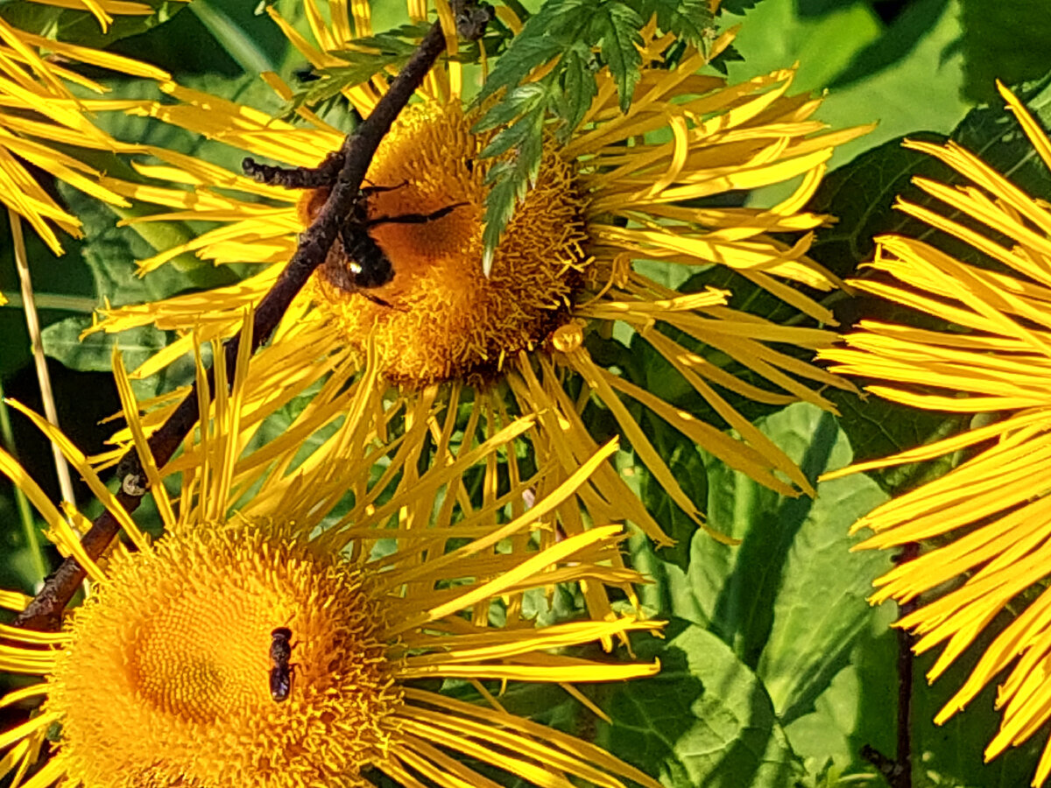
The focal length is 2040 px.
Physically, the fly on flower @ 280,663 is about one centimetre in length.
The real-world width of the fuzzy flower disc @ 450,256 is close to four centimetres.
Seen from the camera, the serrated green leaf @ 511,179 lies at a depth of twenty-eight centimetres.
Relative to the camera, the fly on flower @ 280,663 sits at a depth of twenty-nine centimetres.
